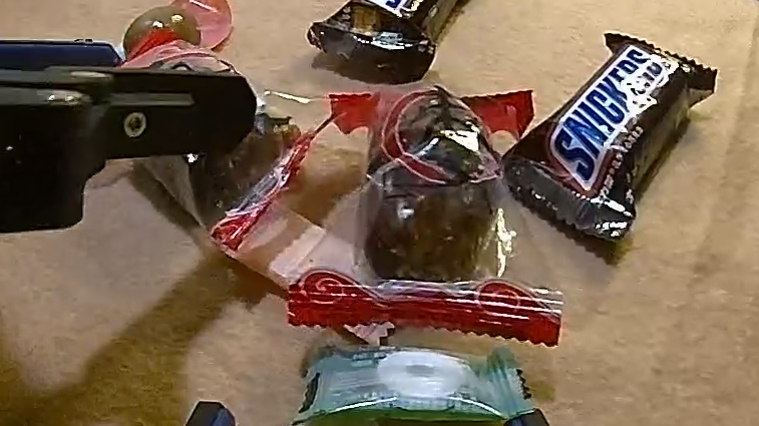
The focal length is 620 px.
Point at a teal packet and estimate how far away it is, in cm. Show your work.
Position in the image: (416, 383)
Endpoints: (307, 386), (524, 381)
Size in the image = √((524 - 307)² + (386 - 381)²) = 217 px
True size ≈ 4.5 cm
Depth = focal length × true size / size in the image = 620 × 4.5 / 217 = 12.9 cm
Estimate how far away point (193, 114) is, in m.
0.121
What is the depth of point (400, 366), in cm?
12.6
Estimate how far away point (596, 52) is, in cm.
19.5
